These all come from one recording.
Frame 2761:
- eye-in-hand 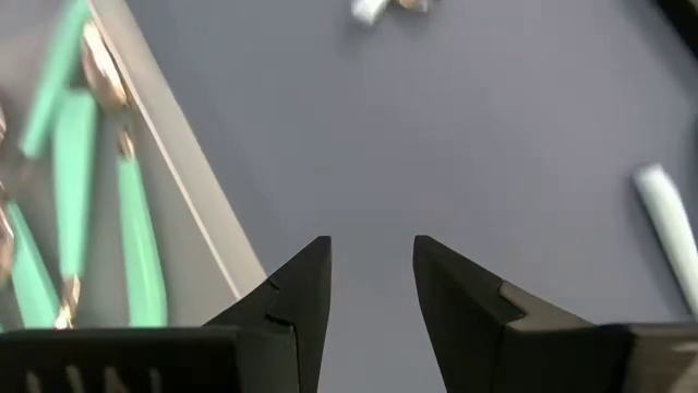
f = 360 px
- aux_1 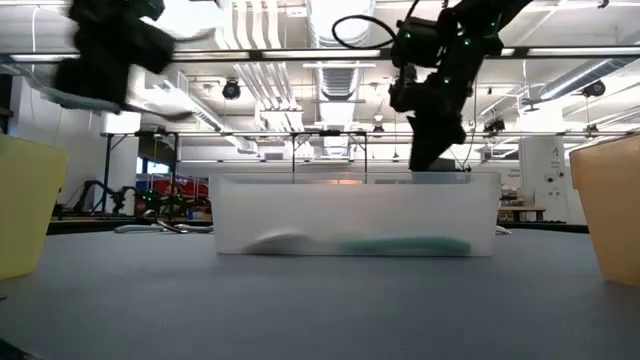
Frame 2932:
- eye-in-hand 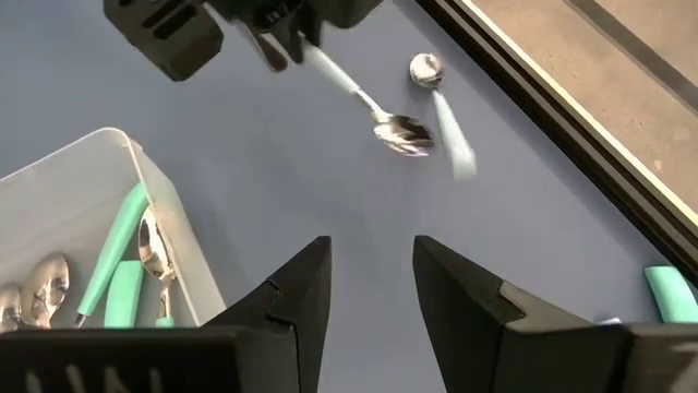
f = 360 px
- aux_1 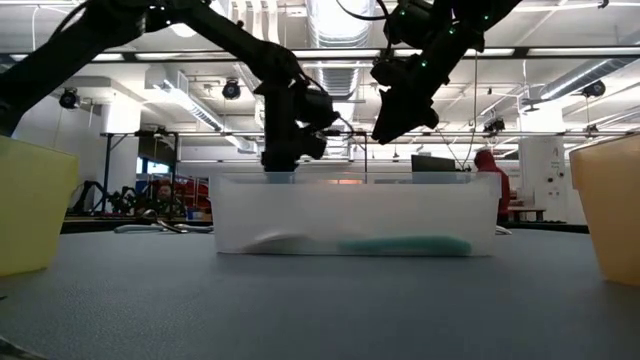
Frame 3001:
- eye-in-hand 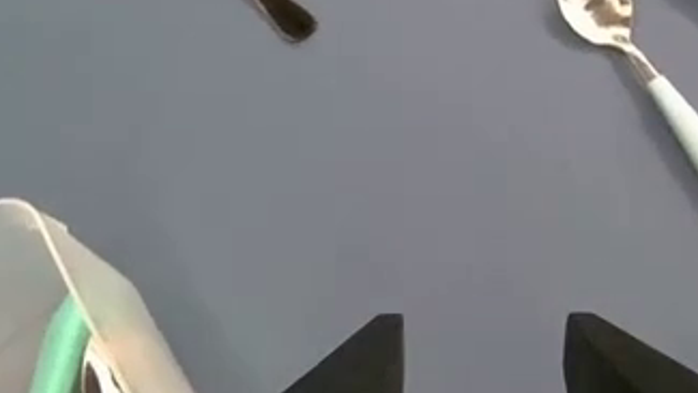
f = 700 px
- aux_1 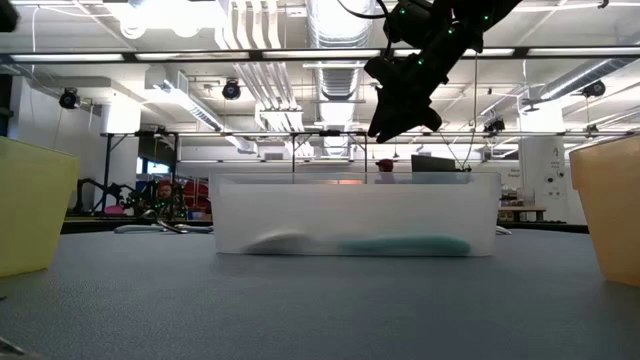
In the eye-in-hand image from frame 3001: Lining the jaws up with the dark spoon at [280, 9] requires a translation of 0.087m to the left and 0.039m up.
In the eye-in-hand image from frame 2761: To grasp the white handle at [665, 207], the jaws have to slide right.
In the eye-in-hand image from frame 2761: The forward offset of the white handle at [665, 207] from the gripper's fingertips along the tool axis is 0.088m.
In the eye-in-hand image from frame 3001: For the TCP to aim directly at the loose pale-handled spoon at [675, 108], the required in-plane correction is 0.087m to the right and 0.004m up.
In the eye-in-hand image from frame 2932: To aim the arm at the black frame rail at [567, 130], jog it 0.158m to the right and 0.008m up.
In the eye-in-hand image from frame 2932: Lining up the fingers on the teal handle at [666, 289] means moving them 0.201m to the right and 0.085m down.
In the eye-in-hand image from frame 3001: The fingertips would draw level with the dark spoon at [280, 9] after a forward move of 0.265m.
